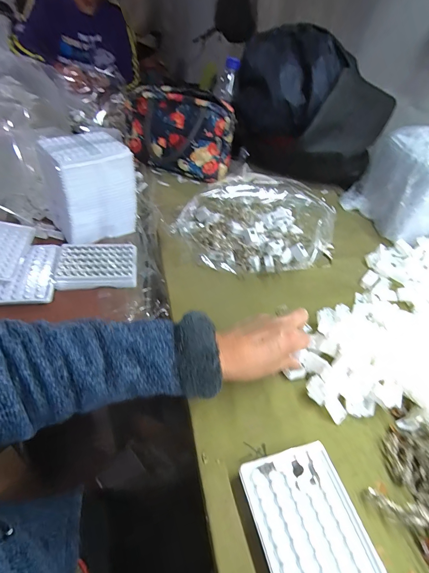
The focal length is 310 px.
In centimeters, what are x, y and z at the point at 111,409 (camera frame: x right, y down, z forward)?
(-32.4, 38.7, 97.9)

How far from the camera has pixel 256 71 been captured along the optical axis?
0.656 metres

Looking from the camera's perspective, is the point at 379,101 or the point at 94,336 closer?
the point at 94,336

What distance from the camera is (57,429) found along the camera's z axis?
3.152 feet

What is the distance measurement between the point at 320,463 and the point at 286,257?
0.319 metres

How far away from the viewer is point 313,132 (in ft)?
2.129

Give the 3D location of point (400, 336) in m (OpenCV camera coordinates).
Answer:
(0.266, 0.072, 0.445)

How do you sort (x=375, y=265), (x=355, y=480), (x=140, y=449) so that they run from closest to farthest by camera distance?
(x=355, y=480), (x=375, y=265), (x=140, y=449)

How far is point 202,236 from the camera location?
54.5cm

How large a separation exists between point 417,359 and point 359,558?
252 mm

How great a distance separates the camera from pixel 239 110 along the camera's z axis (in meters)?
0.714

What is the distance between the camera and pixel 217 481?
0.308 metres

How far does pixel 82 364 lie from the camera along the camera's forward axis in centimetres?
29.8

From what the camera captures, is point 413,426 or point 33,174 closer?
point 413,426

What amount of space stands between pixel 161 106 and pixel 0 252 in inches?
17.27

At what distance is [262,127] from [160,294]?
0.454 metres

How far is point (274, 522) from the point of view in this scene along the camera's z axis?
0.278 metres

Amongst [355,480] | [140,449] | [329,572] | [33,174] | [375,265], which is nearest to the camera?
[329,572]

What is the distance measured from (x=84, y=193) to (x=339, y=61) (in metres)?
0.566

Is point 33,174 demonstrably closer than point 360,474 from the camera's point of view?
No

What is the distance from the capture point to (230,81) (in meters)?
0.715

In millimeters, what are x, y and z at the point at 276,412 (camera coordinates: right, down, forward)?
(72, 145, 361)

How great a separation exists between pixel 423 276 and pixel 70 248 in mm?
636
